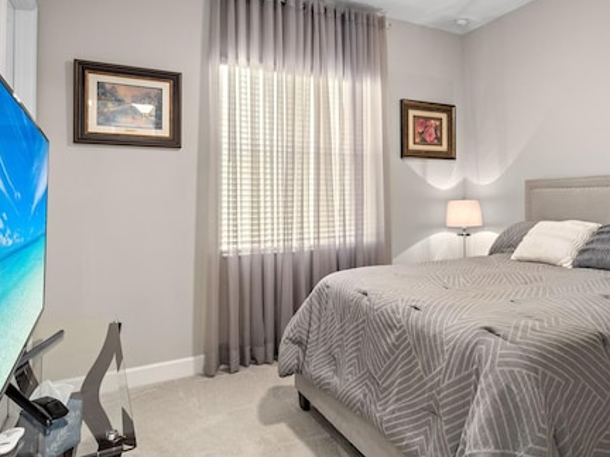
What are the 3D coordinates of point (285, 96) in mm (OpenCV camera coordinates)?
(-126, -944, 3205)

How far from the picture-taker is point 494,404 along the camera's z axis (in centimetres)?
118

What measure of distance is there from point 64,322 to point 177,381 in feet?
3.85

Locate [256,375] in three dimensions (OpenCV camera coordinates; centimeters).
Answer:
(-30, 94, 301)

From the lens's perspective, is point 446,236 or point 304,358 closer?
point 304,358

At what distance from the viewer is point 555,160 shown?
3.16 metres

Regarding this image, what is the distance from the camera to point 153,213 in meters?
3.00

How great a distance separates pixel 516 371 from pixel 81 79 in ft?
9.05

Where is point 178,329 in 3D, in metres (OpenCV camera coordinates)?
(-0.81, 0.65, 3.10)

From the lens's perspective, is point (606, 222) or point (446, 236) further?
point (446, 236)

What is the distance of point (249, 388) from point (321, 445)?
81cm

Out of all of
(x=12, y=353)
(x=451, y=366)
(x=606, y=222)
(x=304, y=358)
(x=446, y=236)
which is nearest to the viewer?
(x=12, y=353)

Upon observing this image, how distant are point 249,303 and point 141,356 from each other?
0.72 meters

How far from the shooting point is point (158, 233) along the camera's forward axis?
9.91 ft

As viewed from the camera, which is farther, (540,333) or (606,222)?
(606,222)

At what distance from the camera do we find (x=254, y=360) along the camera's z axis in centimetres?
323

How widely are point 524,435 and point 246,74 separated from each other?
2718 millimetres

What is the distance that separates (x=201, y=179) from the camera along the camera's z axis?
10.2 ft

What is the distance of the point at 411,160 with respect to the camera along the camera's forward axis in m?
3.79

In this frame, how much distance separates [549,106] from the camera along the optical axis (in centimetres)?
317

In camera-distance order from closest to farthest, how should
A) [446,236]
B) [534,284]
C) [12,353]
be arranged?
[12,353]
[534,284]
[446,236]

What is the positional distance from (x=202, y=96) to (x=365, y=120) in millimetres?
1229

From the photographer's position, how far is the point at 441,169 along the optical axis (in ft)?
12.9
